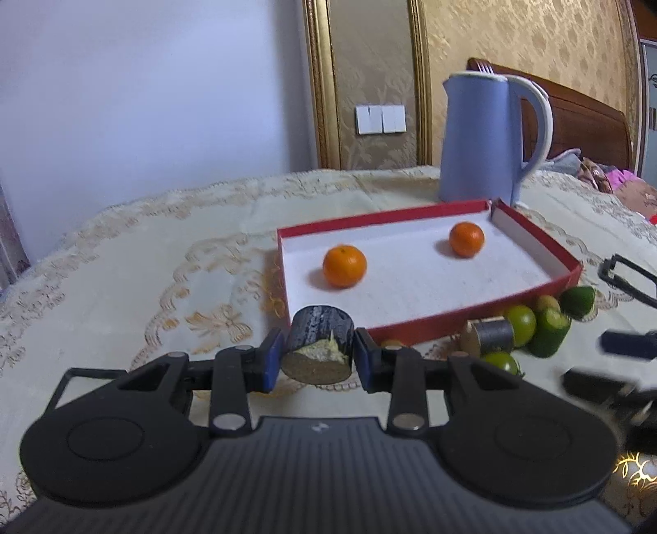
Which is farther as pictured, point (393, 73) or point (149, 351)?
point (393, 73)

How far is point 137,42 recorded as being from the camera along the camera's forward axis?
0.65 m

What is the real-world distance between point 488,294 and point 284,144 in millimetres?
843

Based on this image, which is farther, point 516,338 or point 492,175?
point 492,175

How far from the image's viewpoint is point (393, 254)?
354 millimetres

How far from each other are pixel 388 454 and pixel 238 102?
99.8cm

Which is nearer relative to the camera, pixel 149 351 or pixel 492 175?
pixel 149 351

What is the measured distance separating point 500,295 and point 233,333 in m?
0.27

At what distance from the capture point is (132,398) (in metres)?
0.06

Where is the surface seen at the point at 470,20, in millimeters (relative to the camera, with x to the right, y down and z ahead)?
(600, -948, 822)

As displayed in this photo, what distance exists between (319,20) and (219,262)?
781 millimetres

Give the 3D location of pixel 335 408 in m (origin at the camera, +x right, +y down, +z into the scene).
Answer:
(0.011, 0.103, 0.193)

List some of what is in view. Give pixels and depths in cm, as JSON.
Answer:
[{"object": "red tray", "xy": [538, 240], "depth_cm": 31.7}, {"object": "blue kettle", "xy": [489, 140], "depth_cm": 39.5}, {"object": "embroidered tablecloth", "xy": [123, 279], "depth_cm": 36.1}]

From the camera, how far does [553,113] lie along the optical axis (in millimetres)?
996

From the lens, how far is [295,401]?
200 mm

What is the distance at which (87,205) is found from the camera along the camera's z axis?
2.745 feet

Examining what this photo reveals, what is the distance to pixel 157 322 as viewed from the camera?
283mm

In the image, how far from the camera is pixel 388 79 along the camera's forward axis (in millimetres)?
847
